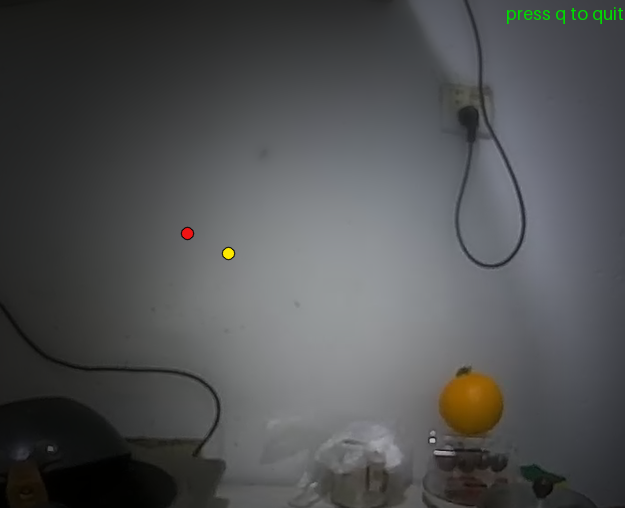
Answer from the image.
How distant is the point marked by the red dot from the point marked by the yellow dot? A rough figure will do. approx 7 centimeters
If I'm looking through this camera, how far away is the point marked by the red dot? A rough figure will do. About 86 centimeters from the camera.
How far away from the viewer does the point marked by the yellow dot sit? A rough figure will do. About 87 centimeters.
